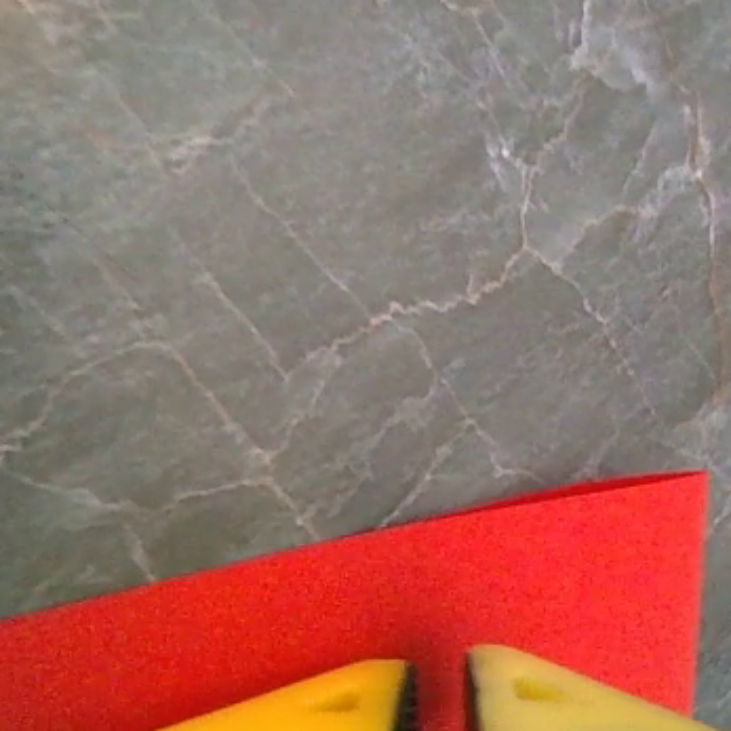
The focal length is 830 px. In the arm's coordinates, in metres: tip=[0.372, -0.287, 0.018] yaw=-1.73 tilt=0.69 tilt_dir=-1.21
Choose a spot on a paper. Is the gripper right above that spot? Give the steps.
Paper: at (279, 605)
Spot straight below the gripper: (419, 689)
Error right in the picture ≈ -0.017 m
Error up in the picture ≈ 0.015 m
Picture right, in the arm's axes = (cos(yaw), sin(yaw)) = (cos(-1.73), sin(-1.73)) = (-0.159, -0.987)
Picture up, in the arm's axes = (-sin(yaw), cos(yaw)) = (0.987, -0.159)
Move = error right × picture right + error up × picture up = -0.017 × (-0.159, -0.987) + 0.015 × (0.987, -0.159) = (0.018, 0.014) m
Goal = tip + move = (0.372, -0.287) + (0.018, 0.014) = (0.390, -0.273) m
Distance to move = √(0.018² + 0.014²) = 0.023 m
Lined up (within 0.02 m)? 0.023 ≥ 0.02, so no
